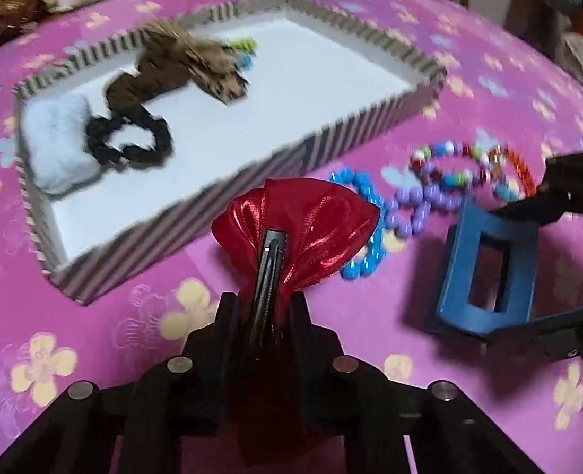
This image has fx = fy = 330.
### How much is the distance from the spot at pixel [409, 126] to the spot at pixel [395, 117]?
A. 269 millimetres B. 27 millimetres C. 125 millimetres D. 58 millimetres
B. 27 millimetres

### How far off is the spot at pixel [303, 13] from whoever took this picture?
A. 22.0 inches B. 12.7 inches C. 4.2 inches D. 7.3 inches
B. 12.7 inches

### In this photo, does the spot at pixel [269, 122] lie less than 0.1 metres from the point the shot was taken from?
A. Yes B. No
B. No

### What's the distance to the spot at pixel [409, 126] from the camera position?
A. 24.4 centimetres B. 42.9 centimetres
A. 24.4 centimetres

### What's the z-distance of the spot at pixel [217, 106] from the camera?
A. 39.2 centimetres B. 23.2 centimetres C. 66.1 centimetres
B. 23.2 centimetres

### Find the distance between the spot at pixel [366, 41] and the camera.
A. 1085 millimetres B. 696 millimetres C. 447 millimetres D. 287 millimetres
D. 287 millimetres

